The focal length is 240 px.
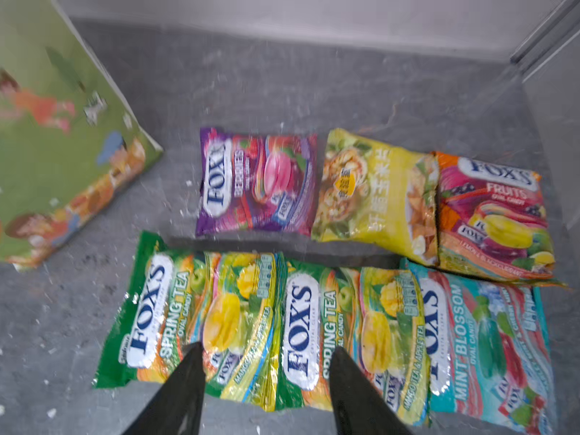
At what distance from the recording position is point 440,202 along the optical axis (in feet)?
1.01

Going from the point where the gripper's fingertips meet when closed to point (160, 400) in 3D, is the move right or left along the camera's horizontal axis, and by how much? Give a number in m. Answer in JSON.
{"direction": "left", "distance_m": 0.027}

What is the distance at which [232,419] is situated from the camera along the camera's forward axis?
0.23 m

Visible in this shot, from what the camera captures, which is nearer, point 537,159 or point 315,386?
point 315,386

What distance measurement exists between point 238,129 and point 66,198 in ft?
0.70

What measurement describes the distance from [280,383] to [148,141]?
0.28 m

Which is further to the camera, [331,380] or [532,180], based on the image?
[532,180]

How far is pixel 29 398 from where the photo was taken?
8.47 inches

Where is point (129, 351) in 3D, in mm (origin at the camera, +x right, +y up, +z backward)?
(-149, -117, -213)

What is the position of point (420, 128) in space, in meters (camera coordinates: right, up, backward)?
(0.186, 0.121, -0.371)

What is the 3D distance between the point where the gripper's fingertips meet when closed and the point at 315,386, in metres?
0.16

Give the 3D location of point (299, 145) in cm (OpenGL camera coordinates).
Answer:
(1.0, 8.2, -30.2)

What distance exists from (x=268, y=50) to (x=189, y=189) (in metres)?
0.26

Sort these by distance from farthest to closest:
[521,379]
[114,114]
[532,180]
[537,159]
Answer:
[537,159] → [532,180] → [521,379] → [114,114]

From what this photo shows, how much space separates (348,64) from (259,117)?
0.569 feet

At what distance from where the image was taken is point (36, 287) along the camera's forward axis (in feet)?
0.81

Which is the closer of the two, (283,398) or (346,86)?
(283,398)

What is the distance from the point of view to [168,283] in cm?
22.9

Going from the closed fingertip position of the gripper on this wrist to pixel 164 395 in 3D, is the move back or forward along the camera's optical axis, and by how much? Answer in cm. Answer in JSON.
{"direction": "back", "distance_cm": 2.6}

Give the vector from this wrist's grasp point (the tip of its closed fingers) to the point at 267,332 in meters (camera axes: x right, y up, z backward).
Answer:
(-0.013, -0.053, -0.138)

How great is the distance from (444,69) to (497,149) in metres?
0.15

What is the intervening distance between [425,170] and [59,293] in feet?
1.42

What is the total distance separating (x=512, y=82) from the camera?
0.42 metres

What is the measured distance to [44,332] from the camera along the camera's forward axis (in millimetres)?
234

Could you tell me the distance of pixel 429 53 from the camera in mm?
425

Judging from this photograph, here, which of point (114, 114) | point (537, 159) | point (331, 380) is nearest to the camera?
point (331, 380)

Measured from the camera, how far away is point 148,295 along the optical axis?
22.8 centimetres
